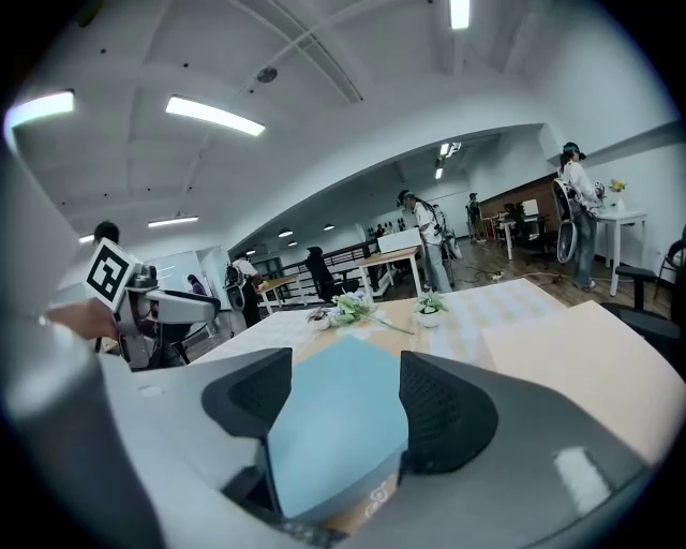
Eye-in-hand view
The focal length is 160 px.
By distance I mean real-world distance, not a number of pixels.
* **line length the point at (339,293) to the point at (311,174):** 2.2 m
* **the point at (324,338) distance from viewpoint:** 0.5 m
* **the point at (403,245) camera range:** 2.2 m
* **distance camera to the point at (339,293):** 2.3 m
